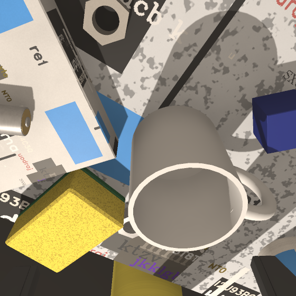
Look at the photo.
Operator: Which direction and how far sideways to align the fingertips with the sponge @ (68, 220)? (Unit: cm)
Robot: left 5.9
Operator: Find the left/right offset of the block @ (275, 120) relative to the tips of the gripper. (Unit: cm)
Robot: right 8.9
Operator: I need the approach-axis distance from the fingertips to the nut @ (97, 29). (Unit: cm)
Robot: 12.2
Operator: The mug, relative to the gripper: left side or right side?
Robot: right
Operator: Relative to where the hand is now, is the nut @ (97, 29) left or right?
Robot: left
Operator: how far ahead of the gripper tips is the mug along its axis
(Unit: cm)
Robot: 10.9
